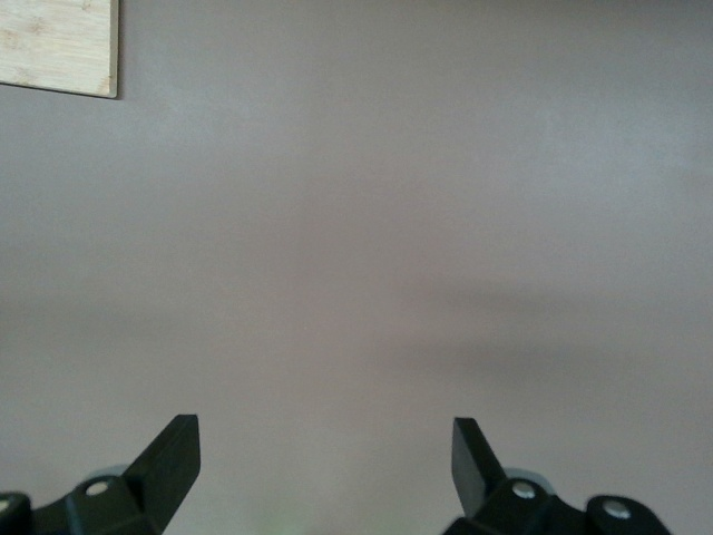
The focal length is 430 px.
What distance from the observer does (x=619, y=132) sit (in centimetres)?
53.1

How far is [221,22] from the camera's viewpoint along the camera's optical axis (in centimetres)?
50.3

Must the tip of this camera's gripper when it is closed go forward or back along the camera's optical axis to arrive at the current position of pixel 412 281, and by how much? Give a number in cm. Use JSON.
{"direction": "forward", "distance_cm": 40.5}

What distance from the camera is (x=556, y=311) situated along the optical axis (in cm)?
57.6

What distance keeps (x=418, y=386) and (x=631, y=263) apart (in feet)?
1.07

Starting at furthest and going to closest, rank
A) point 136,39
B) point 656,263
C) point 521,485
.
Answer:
1. point 656,263
2. point 136,39
3. point 521,485

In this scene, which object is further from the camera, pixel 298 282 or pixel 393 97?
pixel 298 282

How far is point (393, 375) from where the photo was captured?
0.59m

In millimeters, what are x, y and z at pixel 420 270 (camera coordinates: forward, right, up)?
(565, 80, -1)

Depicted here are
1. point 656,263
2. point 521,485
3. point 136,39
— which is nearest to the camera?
point 521,485

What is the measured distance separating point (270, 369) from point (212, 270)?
0.16 m

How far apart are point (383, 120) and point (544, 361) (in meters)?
0.39

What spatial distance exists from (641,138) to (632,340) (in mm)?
266

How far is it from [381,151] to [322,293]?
19.8 centimetres

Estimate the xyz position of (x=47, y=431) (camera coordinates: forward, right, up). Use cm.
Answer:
(60.6, -44.3, -23.1)

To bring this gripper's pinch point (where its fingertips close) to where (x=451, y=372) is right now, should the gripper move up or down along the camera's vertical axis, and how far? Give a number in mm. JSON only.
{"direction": "down", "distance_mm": 83}

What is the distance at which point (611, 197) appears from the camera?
1.795 feet

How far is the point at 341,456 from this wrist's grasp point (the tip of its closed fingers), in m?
0.50

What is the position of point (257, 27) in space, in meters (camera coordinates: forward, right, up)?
(0.504, -0.120, 0.285)

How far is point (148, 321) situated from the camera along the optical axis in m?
0.58

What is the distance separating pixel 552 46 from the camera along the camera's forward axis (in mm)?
511

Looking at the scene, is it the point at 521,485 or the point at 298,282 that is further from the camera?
the point at 298,282

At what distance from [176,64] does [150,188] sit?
15.4cm

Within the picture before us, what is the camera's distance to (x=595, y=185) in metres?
0.54

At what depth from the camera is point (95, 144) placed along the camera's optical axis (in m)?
0.53

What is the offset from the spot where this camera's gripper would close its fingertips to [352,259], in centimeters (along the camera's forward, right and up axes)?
(39.8, 0.2, 7.3)

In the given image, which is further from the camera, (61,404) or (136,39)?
(61,404)
